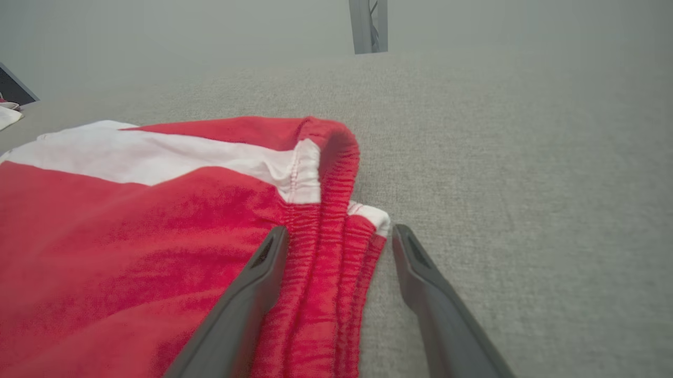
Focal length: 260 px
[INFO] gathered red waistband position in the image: column 332, row 251
